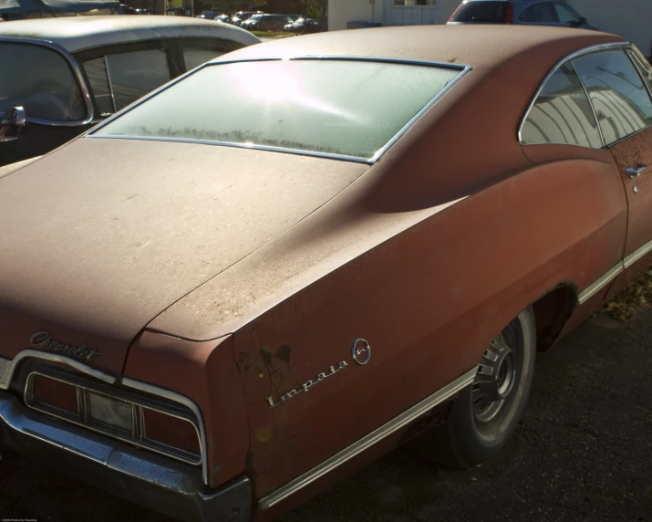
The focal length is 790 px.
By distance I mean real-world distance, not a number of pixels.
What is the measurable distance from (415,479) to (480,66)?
1.51m

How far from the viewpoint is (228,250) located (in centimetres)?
217

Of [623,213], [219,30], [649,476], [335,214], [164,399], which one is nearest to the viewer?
[164,399]

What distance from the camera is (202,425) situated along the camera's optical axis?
178 centimetres

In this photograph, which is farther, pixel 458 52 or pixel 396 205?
pixel 458 52

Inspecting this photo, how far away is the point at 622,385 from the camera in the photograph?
3.42 m

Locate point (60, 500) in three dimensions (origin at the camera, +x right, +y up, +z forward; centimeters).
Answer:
(-88, -80, 262)

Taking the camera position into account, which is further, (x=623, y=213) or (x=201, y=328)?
(x=623, y=213)

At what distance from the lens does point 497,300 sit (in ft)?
8.10

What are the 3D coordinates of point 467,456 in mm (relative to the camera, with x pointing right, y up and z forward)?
(484, -670, 2695)

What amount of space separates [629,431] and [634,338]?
0.92 metres

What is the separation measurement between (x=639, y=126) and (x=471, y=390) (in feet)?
6.26

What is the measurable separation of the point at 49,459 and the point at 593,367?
2454 millimetres

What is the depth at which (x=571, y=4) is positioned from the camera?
19.8 metres

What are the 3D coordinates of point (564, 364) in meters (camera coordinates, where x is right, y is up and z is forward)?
(1.09, -0.47, 3.61)

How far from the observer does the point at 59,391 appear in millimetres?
2062

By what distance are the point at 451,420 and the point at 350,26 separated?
77.7 feet

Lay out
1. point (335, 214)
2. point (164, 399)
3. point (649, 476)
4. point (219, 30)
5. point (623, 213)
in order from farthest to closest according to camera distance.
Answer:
point (219, 30) → point (623, 213) → point (649, 476) → point (335, 214) → point (164, 399)

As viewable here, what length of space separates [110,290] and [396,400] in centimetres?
82

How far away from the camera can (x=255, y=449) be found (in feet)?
6.05

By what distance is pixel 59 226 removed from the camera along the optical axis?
7.94ft

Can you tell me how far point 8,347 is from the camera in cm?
206

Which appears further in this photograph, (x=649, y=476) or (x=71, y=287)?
(x=649, y=476)
